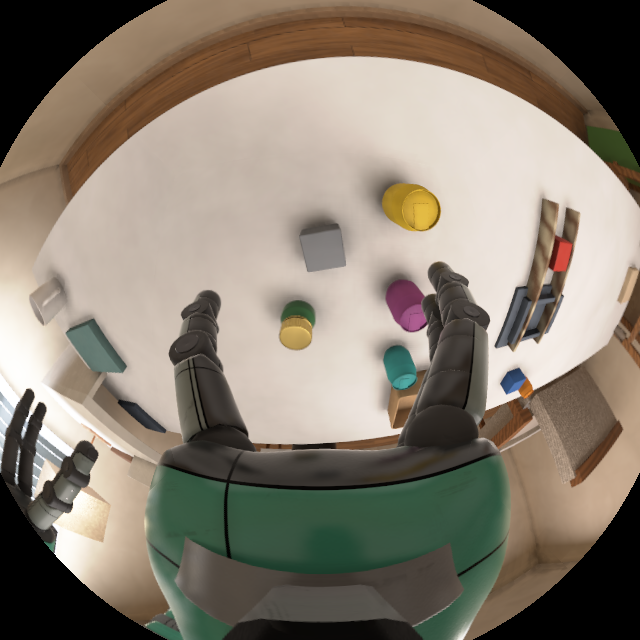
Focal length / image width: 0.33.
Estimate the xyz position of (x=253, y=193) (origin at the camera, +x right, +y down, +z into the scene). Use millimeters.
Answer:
(-69, -131, 188)

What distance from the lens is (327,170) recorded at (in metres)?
0.175

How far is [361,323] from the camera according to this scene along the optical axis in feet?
0.939

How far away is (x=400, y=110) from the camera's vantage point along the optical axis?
0.129 metres

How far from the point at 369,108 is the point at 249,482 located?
0.263 metres

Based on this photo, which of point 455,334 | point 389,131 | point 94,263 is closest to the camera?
point 455,334

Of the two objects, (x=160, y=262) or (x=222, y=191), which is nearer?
(x=222, y=191)

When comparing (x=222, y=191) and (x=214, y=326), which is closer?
(x=214, y=326)

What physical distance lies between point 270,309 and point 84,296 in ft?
1.427

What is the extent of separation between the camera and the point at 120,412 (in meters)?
1.046

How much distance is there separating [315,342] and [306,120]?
0.279m

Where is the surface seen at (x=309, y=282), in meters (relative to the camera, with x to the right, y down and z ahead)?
(-0.012, -0.045, 0.251)

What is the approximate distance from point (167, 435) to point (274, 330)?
7.103ft

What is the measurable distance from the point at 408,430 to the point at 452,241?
0.824 ft

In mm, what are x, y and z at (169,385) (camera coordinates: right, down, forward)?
(-351, 153, 396)

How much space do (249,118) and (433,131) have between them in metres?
0.189

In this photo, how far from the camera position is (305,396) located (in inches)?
15.34

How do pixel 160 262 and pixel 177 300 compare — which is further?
pixel 177 300

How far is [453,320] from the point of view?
0.068 m

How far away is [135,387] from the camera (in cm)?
42.5

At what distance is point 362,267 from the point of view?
23.9cm

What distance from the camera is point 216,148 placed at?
15.3cm

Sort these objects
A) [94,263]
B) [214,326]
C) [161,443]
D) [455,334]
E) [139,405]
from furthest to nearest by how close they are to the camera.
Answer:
[161,443]
[139,405]
[94,263]
[214,326]
[455,334]
